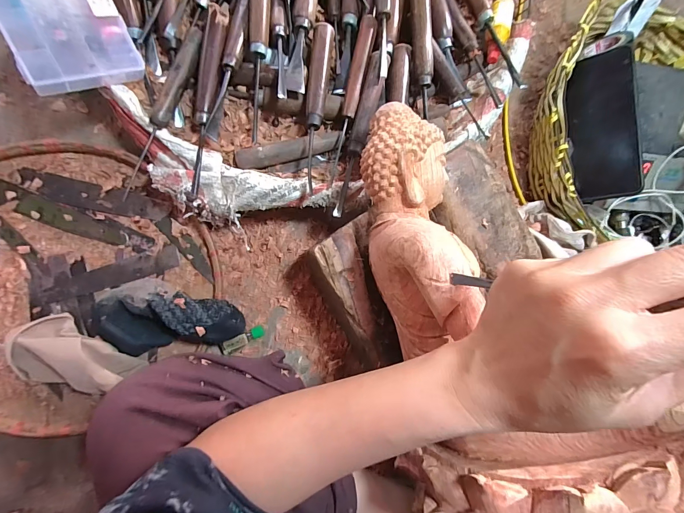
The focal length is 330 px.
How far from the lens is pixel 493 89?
357 mm

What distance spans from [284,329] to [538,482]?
27.2cm

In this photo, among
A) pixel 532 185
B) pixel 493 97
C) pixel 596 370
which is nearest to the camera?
pixel 596 370

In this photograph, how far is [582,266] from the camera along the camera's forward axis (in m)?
0.150

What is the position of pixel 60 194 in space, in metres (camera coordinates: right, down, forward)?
(-0.299, -0.066, 0.351)

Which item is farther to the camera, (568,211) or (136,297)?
(568,211)

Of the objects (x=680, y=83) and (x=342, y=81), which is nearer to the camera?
(x=342, y=81)

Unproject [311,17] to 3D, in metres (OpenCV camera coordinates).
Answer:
(-0.029, -0.234, 0.324)

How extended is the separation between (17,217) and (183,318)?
20.8cm

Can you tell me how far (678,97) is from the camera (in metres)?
0.379

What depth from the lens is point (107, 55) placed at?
0.298 m

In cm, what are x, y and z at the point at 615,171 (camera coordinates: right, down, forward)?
(29.4, -9.2, 35.6)

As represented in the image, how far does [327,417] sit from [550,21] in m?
0.563

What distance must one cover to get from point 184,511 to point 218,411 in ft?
0.306

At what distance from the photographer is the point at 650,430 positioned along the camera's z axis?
188mm

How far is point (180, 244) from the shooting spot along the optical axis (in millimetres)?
371

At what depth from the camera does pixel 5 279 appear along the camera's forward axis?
0.345 meters

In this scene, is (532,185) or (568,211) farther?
(532,185)

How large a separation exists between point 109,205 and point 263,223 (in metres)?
0.162

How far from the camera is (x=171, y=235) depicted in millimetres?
369

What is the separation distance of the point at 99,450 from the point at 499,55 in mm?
537

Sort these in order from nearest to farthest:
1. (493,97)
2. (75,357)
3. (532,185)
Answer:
(75,357) < (493,97) < (532,185)

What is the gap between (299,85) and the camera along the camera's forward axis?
0.316m
